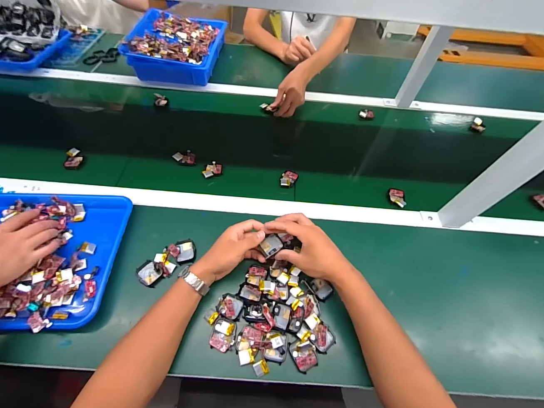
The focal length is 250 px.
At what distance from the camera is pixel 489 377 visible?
0.412 m

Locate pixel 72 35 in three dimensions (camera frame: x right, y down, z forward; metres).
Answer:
(-0.683, -0.576, 0.855)

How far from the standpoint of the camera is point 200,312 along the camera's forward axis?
42.6 centimetres

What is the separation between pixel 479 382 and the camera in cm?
41.4

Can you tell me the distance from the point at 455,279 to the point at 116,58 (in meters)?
1.123

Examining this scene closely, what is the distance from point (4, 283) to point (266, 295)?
412 mm

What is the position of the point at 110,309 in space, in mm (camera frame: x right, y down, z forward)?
(-284, 186, 440)

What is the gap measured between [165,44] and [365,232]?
778 mm

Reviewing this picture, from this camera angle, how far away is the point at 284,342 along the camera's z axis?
0.404m

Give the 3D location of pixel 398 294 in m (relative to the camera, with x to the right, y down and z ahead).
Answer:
(0.239, 0.172, 0.472)

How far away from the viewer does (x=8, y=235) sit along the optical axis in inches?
16.15

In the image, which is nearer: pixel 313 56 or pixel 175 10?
pixel 313 56

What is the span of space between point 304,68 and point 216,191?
17.06 inches

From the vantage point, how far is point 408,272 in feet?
1.579

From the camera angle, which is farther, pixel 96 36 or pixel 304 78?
pixel 96 36

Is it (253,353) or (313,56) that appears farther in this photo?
(313,56)

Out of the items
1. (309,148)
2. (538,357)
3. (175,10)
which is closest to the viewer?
(538,357)

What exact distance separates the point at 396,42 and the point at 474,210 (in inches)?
91.77

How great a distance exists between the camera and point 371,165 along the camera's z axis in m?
0.902

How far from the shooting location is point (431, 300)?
1.528ft

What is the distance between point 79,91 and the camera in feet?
3.375

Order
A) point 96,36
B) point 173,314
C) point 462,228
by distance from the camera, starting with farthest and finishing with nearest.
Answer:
point 96,36, point 462,228, point 173,314

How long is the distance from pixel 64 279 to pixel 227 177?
0.364 meters
